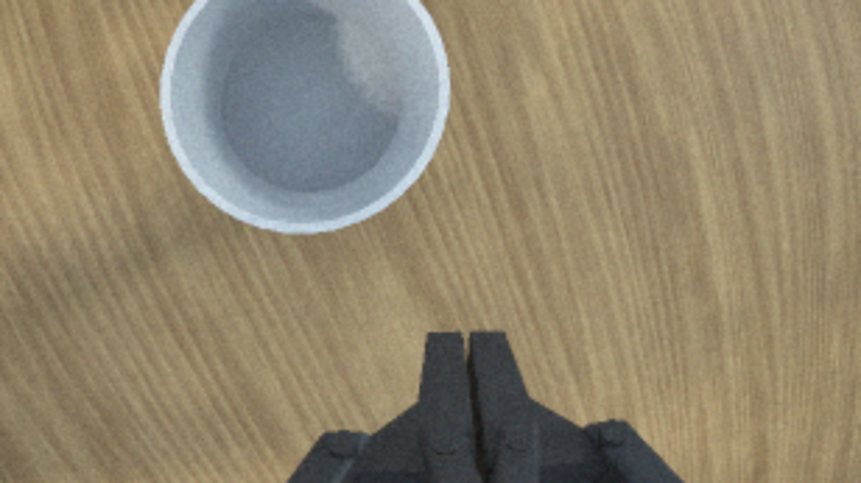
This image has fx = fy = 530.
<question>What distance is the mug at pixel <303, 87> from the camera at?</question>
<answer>21.4 centimetres</answer>
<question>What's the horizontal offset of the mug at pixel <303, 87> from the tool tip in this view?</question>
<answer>5.6 centimetres left</answer>
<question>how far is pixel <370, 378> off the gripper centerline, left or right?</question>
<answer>3.0 centimetres left</answer>
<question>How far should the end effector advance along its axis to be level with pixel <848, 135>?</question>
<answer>20.3 centimetres</answer>
